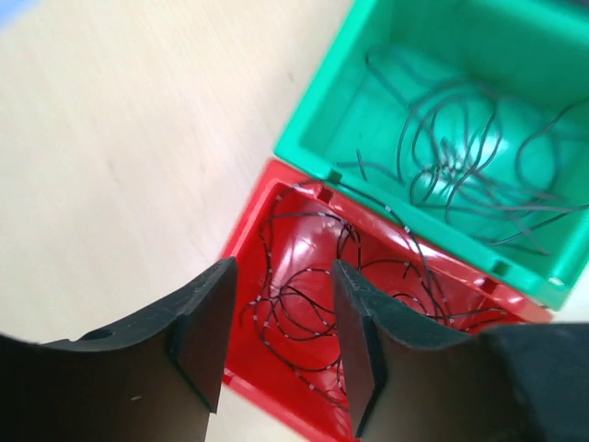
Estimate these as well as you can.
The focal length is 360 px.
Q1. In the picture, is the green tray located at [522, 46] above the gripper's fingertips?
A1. yes

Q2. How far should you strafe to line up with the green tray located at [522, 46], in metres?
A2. right 0.121

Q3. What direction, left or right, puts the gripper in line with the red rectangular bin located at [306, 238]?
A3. right

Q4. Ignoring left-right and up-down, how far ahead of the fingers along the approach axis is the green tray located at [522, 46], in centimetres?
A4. 10.3

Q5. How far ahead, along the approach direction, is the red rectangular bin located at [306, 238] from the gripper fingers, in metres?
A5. 0.073

